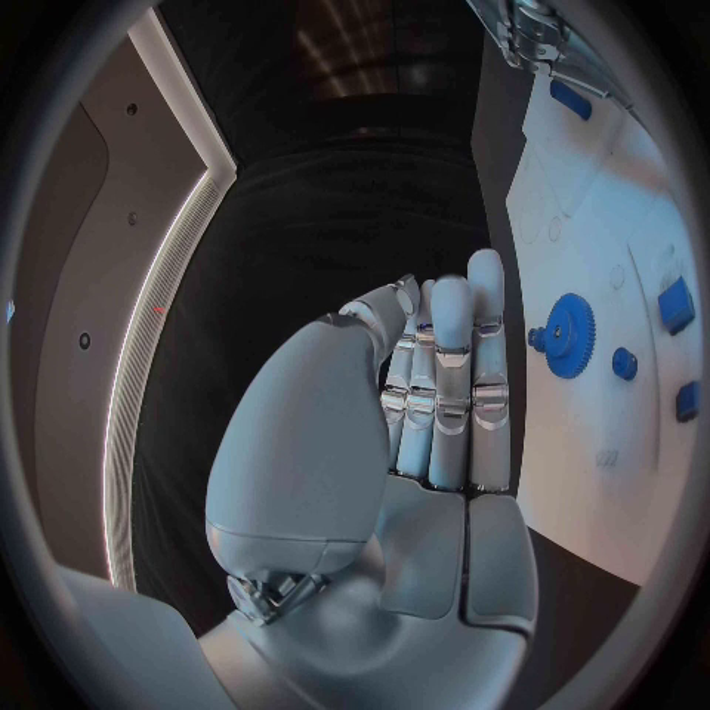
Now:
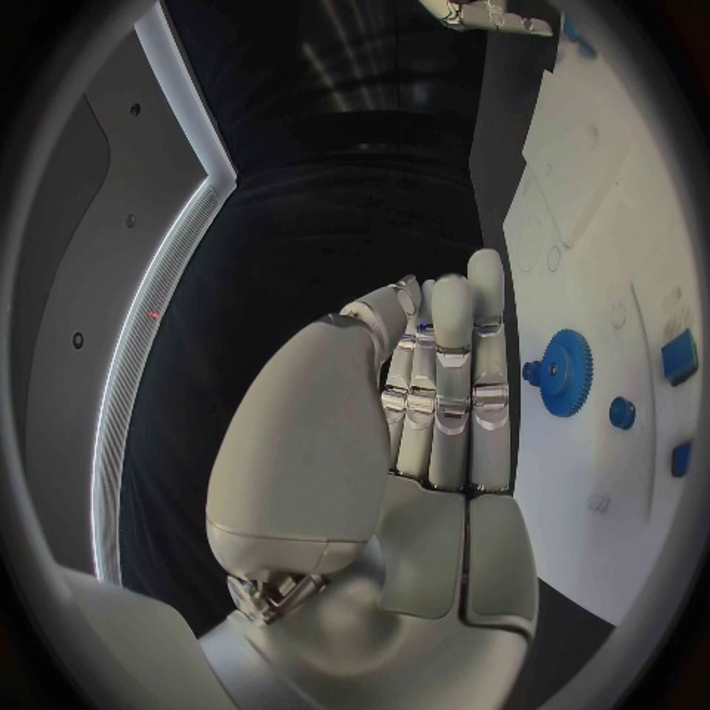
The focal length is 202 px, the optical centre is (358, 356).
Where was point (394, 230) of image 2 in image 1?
[397, 212]
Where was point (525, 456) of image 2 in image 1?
[533, 422]
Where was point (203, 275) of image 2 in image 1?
[207, 268]
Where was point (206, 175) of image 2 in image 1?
[206, 168]
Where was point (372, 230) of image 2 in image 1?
[375, 212]
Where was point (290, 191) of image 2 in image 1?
[291, 179]
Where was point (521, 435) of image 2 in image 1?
[528, 402]
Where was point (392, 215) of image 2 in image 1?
[395, 197]
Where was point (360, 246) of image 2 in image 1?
[363, 229]
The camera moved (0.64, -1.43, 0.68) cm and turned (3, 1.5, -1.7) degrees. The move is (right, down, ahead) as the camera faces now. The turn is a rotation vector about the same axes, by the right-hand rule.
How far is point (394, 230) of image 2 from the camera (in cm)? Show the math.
Same point in image 1: (397, 212)
Lens distortion: too large to triangulate
Depth ~ 74.6 cm
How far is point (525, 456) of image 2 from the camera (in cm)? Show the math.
Same point in image 1: (533, 422)
Lens distortion: too large to triangulate
Depth ~ 17.0 cm
